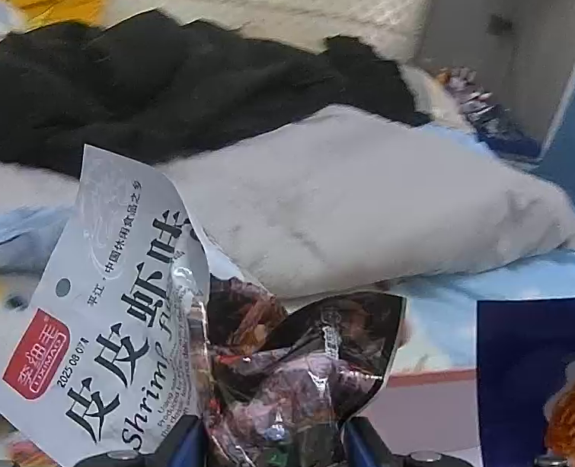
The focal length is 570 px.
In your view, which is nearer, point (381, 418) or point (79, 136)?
point (381, 418)

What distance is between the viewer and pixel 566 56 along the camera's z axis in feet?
6.168

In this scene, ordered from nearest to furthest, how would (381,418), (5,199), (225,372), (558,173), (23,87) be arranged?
(225,372)
(381,418)
(5,199)
(23,87)
(558,173)

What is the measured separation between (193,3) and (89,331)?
182.0cm

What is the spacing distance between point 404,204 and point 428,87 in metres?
1.064

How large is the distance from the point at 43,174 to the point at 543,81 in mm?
1927

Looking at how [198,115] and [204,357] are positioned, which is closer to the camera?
[204,357]

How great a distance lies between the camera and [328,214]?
75.2 centimetres

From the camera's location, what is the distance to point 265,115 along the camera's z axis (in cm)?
90.0

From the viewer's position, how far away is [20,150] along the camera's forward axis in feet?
2.251

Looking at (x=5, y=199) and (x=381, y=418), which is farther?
(x=5, y=199)

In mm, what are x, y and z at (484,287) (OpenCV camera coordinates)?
(304, 78, 842)

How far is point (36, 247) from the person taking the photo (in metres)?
0.450

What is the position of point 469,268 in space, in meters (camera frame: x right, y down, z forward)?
(0.277, 0.049, 0.839)

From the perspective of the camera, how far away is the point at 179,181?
2.406ft

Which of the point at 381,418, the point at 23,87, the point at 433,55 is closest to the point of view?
the point at 381,418

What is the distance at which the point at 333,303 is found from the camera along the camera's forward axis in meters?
0.161

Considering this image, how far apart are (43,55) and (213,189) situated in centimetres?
33.9

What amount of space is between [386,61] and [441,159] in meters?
0.702

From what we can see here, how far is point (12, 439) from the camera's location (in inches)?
16.60

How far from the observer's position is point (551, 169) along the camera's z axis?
77.04 inches

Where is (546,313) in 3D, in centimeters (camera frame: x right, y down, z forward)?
(7.8, 2.2, 15.7)
